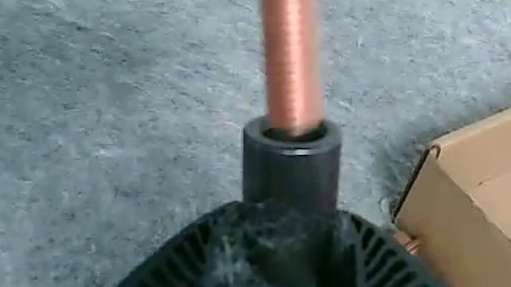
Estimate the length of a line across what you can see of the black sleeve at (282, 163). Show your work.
Real size ≈ 1.7 cm
Edge pixels: (242, 161), (338, 168)
Apparent size = √((338 - 242)² + (168 - 161)²) = 96 px
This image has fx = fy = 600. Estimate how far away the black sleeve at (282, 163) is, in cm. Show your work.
Depth = focal length × real size / apparent size = 600 × 1.7 / 96 = 10.6 cm
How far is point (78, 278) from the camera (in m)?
0.213
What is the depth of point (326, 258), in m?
0.113
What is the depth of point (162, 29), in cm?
32.2
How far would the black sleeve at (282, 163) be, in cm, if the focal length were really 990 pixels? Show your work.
Depth = focal length × real size / apparent size = 990 × 1.7 / 96 = 17.5 cm
